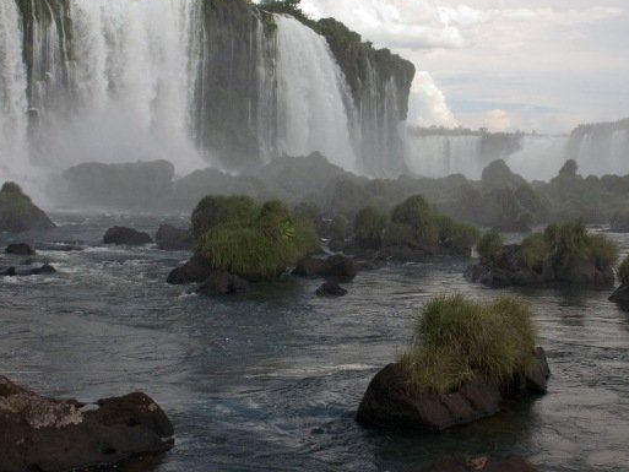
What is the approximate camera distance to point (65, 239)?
36801 millimetres

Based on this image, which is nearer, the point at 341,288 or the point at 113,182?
the point at 341,288

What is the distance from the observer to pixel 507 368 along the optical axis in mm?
13519

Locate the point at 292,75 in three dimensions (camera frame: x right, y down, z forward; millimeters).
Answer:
(-1735, -12684, 79670)

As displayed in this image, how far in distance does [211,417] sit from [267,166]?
177 feet

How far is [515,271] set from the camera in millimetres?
27723

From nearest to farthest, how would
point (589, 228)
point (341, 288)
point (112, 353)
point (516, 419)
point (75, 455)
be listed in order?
point (75, 455) → point (516, 419) → point (112, 353) → point (341, 288) → point (589, 228)

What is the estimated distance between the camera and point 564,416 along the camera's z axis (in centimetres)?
1308

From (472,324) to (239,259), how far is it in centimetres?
1355

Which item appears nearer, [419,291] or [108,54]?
[419,291]

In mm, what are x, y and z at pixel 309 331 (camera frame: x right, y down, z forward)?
(-84, 1825, 19538)

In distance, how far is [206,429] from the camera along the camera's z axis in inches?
495

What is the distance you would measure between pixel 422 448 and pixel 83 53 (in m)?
56.2

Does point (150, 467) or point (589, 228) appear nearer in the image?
point (150, 467)

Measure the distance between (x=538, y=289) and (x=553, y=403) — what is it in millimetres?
12627

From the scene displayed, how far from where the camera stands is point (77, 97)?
2532 inches

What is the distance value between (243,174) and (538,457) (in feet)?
174

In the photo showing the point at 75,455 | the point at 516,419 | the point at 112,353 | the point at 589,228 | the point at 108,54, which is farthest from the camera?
the point at 108,54

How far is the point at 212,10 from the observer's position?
71.2 metres

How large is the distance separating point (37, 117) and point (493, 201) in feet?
92.6

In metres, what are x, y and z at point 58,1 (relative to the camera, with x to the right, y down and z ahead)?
(-15.36, -14.09, 61.43)

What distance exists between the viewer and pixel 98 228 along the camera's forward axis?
4224 cm

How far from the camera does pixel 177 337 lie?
18.8m
